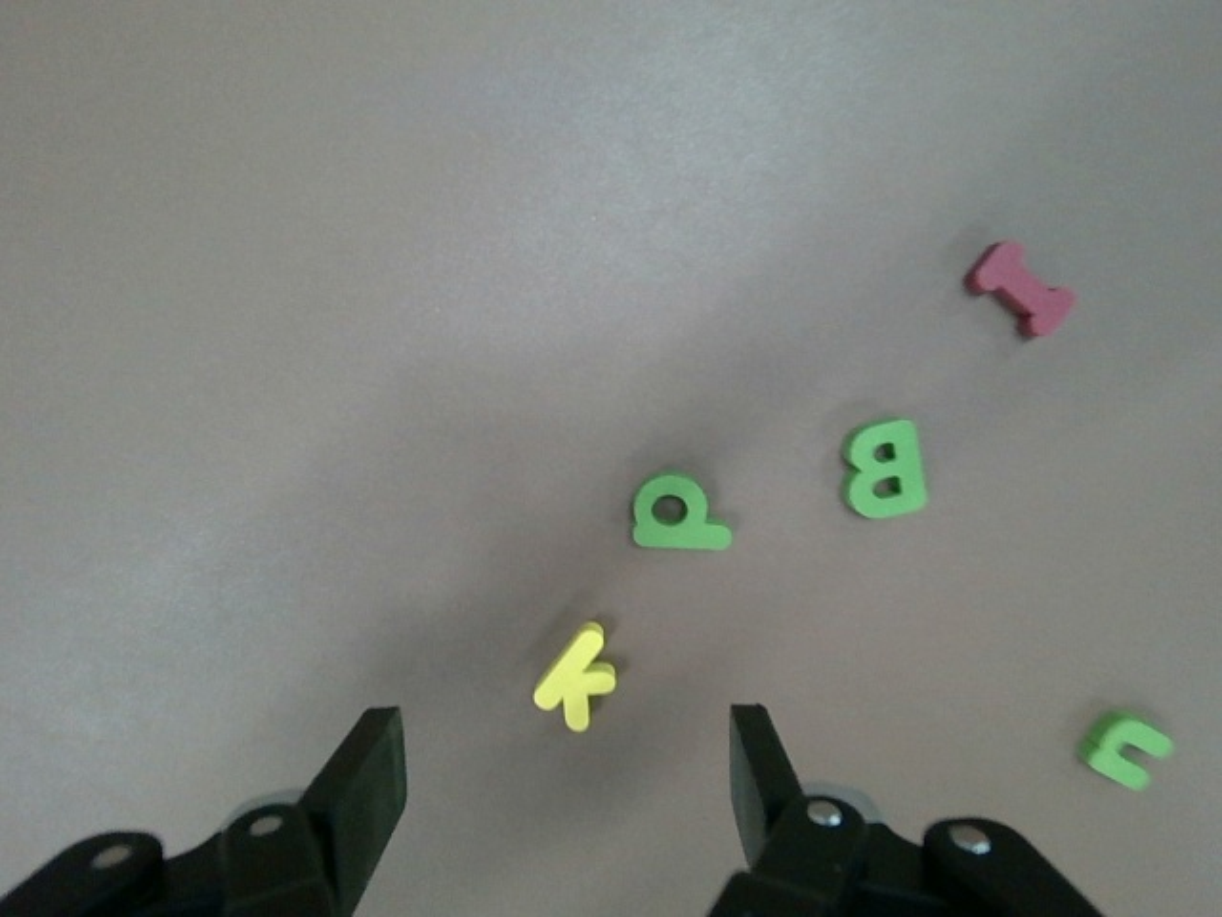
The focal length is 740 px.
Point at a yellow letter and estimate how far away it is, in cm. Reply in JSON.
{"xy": [573, 675], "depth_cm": 24.8}
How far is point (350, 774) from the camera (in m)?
0.124
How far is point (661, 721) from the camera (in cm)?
26.1
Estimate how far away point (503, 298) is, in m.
0.233
